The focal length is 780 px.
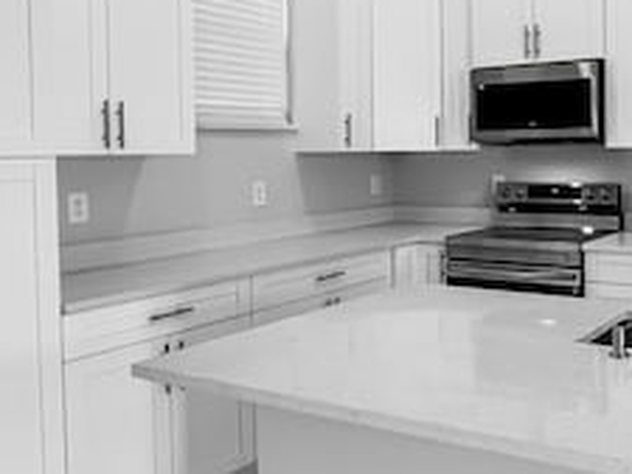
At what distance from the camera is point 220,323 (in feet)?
10.3

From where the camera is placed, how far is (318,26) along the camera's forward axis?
13.1 ft

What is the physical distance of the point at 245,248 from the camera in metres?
3.88

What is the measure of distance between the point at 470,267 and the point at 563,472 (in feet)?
7.70

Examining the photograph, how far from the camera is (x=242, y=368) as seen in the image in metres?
1.70

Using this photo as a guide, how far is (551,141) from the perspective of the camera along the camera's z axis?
3765 millimetres

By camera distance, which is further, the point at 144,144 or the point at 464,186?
the point at 464,186

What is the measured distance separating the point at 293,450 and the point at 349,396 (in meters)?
0.54

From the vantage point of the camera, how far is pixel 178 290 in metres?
2.98

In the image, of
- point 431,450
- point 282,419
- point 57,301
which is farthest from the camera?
point 57,301

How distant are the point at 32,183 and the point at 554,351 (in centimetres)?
167

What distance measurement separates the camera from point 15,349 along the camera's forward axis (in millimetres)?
2561

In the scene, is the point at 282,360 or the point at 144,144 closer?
the point at 282,360

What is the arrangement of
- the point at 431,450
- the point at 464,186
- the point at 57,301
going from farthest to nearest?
the point at 464,186 → the point at 57,301 → the point at 431,450

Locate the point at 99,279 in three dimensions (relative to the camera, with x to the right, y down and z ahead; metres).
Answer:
(-0.74, 0.14, 3.14)

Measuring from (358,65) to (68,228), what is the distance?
1.58 metres

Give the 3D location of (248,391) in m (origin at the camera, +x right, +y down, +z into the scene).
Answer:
(-0.11, 0.29, 1.58)

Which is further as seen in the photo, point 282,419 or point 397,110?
point 397,110

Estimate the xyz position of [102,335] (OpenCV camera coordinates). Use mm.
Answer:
(-643, 304, 2778)

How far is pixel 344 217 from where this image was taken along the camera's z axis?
14.9 feet

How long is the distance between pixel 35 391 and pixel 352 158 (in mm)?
2407

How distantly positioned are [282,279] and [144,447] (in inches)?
31.7

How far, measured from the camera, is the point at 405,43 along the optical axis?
4.09m
